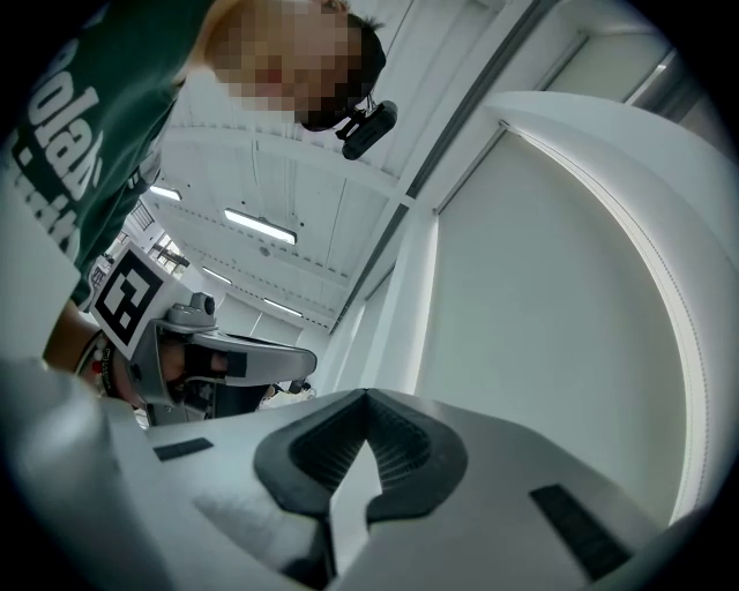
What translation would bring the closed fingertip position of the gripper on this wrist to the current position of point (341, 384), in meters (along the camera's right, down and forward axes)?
(-0.326, 0.952, 1.766)

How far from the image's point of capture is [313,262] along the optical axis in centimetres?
283.7

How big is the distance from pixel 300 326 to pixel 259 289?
1736 mm

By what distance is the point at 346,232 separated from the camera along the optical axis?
2.119 m

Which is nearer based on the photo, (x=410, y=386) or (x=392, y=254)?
(x=410, y=386)

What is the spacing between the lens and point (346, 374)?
72.03 inches

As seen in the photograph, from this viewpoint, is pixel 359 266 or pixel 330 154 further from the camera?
pixel 359 266

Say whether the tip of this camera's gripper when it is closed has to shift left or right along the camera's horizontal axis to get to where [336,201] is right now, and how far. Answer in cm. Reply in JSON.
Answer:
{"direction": "left", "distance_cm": 36.2}

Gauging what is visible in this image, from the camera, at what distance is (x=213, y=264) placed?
3783 mm

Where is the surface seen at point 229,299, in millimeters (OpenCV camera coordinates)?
(-4532, 61, 4734)

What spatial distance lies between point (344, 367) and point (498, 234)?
80.65 inches

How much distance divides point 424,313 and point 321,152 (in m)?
1.574

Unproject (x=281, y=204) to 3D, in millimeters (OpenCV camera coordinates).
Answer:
(-1144, -1194, 1952)

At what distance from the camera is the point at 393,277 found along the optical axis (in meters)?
1.029

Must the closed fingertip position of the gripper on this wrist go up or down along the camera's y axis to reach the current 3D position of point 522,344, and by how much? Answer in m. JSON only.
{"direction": "down", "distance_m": 0.053}

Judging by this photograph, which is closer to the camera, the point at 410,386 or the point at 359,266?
the point at 410,386

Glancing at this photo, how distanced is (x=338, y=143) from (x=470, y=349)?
1774mm

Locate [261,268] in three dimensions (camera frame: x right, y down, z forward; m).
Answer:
(-2.401, -0.648, 3.477)

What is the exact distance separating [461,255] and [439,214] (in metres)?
0.675

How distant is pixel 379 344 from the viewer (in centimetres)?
75.5

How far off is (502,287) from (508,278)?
31 millimetres

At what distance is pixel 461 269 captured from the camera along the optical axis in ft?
2.200

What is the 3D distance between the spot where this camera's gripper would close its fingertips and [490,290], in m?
0.535

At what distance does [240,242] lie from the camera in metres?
2.806

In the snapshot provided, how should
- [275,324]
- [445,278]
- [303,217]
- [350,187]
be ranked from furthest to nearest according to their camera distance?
1. [275,324]
2. [303,217]
3. [350,187]
4. [445,278]

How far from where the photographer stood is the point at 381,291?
2.022 metres

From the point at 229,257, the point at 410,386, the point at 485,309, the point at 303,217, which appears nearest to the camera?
the point at 485,309
